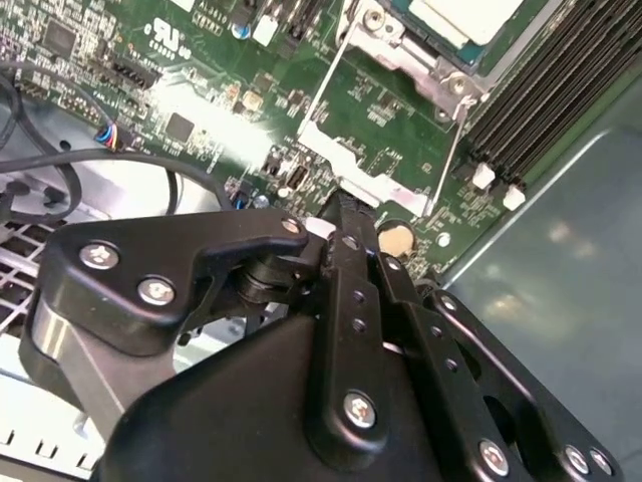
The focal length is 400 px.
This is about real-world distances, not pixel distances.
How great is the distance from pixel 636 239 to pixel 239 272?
5.67 inches

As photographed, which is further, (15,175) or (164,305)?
(15,175)

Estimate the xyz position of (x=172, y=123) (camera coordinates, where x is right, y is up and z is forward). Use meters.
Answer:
(-0.069, 0.054, 0.186)

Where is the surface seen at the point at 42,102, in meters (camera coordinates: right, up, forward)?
(-0.133, 0.065, 0.189)

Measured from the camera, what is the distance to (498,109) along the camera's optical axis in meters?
0.181

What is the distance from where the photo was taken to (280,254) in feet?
0.365

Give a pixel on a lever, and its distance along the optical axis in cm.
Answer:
(450, 155), 19.2 cm

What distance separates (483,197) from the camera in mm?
206

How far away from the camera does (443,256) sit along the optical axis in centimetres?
22.5

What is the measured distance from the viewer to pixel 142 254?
7.5 cm

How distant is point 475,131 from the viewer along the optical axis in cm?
18.6

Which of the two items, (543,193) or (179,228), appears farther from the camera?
(543,193)

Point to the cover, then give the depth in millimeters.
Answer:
[386, 45], 165 millimeters

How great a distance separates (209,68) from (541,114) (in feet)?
0.500

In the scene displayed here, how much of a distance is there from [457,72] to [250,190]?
0.111 meters

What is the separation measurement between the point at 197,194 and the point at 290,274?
123mm

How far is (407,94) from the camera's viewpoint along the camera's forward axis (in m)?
0.180

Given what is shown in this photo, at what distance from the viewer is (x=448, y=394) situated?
0.074 meters

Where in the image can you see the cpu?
[466,15]

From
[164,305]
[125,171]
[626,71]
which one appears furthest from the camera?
[125,171]
